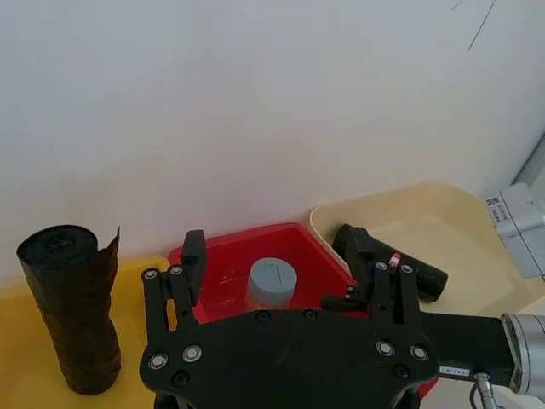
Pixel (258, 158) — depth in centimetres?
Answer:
37.8
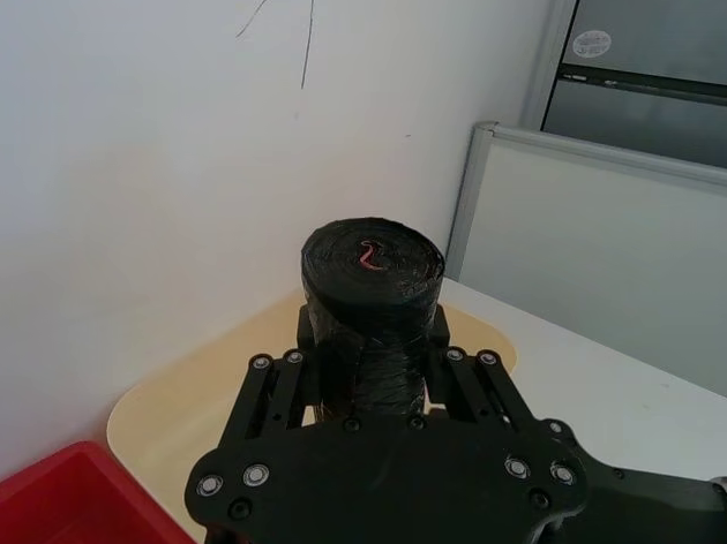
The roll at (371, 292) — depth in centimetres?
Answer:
13.4
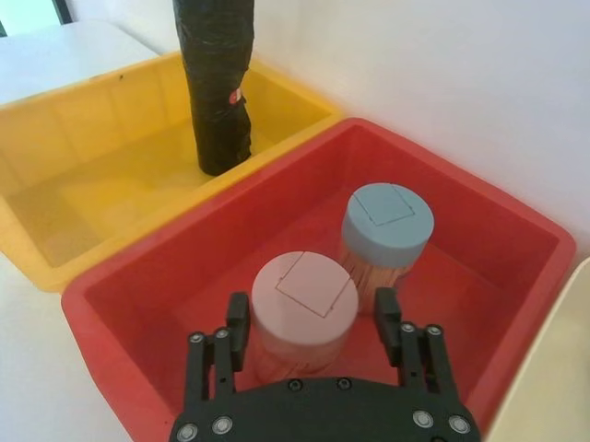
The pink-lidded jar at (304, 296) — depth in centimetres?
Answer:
15.1
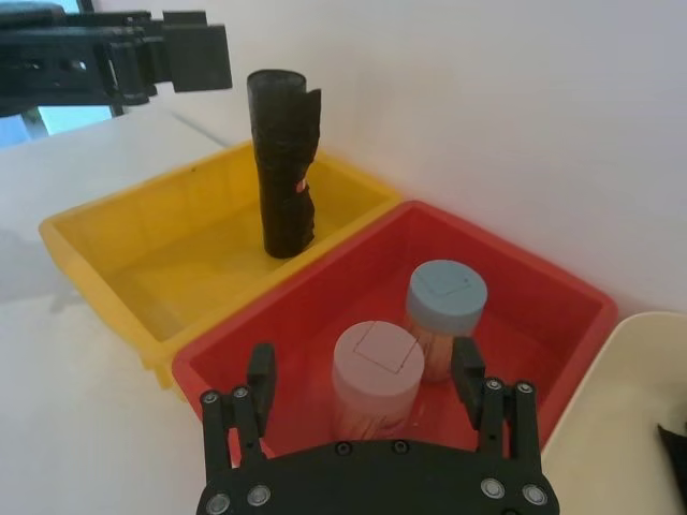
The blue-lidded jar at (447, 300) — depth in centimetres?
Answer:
23.7
